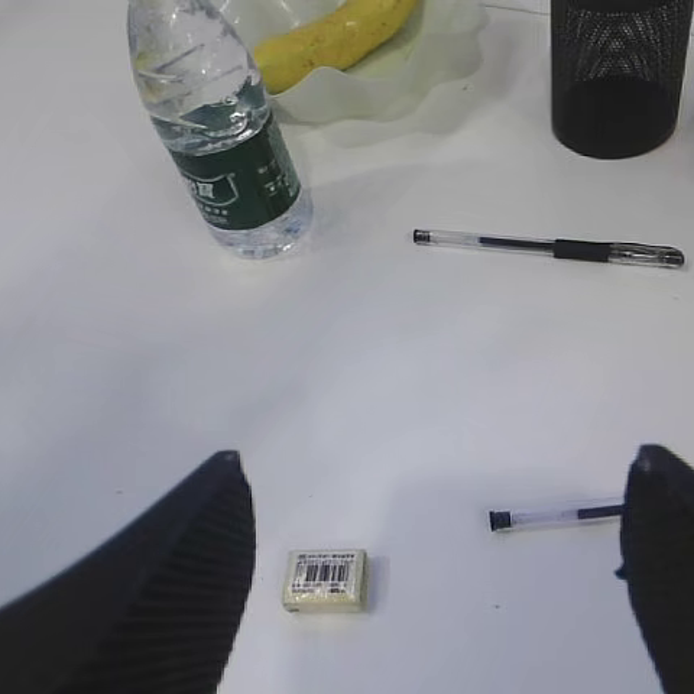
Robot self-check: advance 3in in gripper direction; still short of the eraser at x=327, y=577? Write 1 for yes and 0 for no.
1
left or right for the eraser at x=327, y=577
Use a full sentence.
Relative to my fingers, the eraser at x=327, y=577 is on my left.
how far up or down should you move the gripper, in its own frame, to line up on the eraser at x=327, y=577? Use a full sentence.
According to the wrist camera, the eraser at x=327, y=577 sits relative to the claw's center line at 5.5in down.
